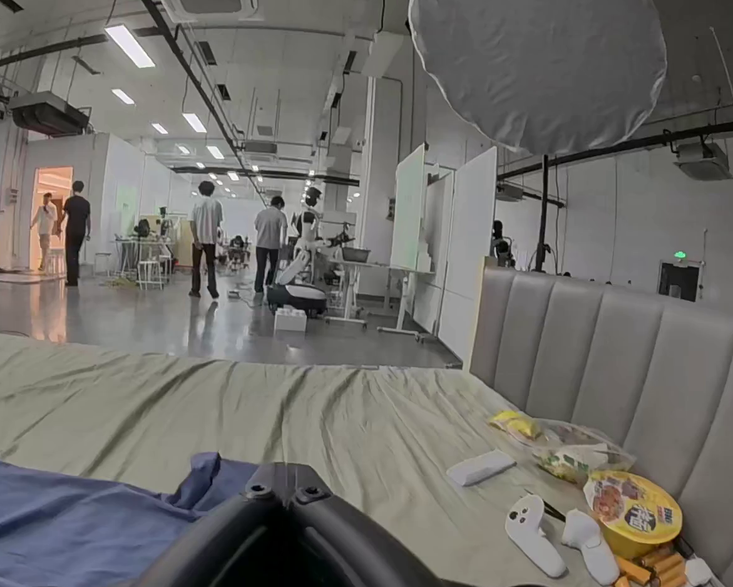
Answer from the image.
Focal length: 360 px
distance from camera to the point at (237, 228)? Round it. The estimated depth of the point at (237, 228) from the camera is 676 centimetres.
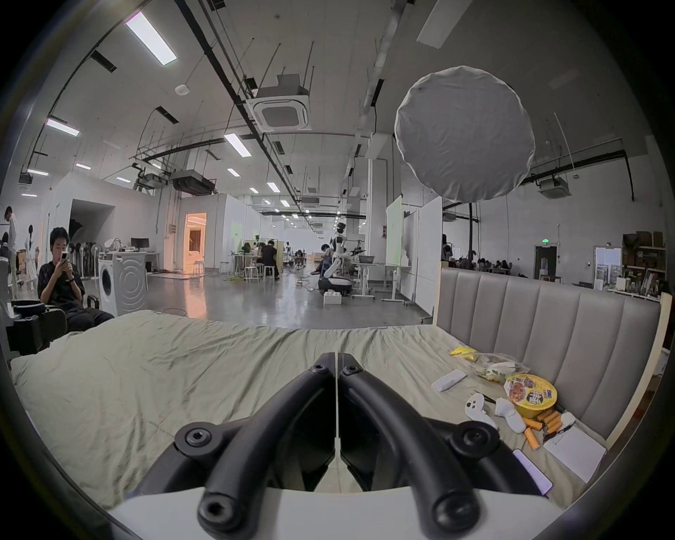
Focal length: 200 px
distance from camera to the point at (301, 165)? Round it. The estimated depth of the point at (301, 165) from the camera is 734 centimetres.
